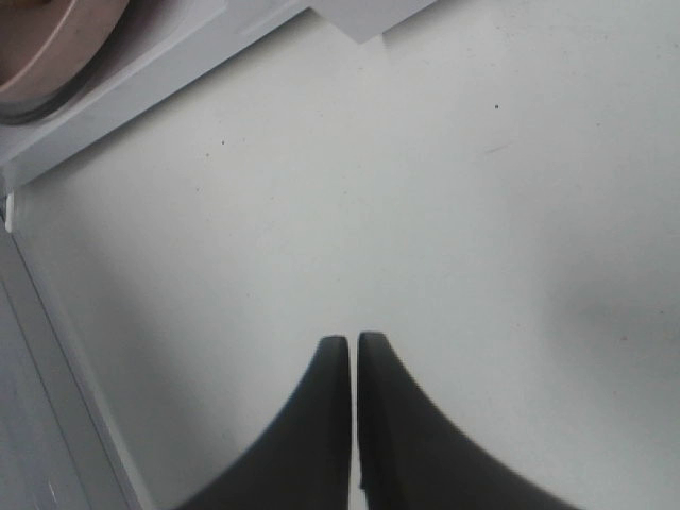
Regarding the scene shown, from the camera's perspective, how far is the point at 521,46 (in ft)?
0.706

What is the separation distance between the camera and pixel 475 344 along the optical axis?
20.6 centimetres

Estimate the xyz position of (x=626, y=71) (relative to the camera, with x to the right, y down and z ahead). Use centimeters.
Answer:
(10.3, -5.9, 19.4)

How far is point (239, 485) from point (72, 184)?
0.361 metres

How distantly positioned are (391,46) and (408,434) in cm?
20.5

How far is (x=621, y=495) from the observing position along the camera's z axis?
0.175 meters

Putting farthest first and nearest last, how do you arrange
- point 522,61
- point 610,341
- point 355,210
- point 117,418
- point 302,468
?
point 117,418 → point 355,210 → point 522,61 → point 610,341 → point 302,468

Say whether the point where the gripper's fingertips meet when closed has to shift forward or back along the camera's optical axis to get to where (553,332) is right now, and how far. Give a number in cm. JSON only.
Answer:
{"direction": "forward", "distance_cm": 7.2}

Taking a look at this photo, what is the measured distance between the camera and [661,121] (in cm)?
18.5

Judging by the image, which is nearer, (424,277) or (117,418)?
(424,277)

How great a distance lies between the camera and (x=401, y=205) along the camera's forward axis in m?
0.232

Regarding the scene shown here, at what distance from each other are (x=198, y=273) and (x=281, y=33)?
0.136 metres

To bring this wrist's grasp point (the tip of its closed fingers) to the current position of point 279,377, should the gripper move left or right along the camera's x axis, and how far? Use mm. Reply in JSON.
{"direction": "left", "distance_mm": 29}

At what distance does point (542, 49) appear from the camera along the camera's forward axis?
8.29 inches

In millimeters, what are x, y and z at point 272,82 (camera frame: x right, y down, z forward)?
(-36, -81, 281)

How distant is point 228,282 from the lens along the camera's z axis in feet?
0.911

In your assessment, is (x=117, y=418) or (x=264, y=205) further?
(x=117, y=418)

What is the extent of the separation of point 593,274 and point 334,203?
114mm

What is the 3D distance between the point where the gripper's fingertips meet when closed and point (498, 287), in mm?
105

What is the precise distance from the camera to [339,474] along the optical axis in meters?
0.068

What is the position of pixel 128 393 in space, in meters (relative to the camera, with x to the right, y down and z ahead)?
(-0.122, 0.091, 0.307)

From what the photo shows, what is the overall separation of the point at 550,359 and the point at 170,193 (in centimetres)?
22.7

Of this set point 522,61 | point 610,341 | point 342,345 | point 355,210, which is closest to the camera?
point 342,345

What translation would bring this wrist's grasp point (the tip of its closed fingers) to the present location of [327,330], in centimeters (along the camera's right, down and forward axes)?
(-0.6, 1.2, 12.0)

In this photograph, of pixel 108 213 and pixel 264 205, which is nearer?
pixel 264 205

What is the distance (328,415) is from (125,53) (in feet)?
0.892

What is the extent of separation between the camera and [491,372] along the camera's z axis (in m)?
0.201
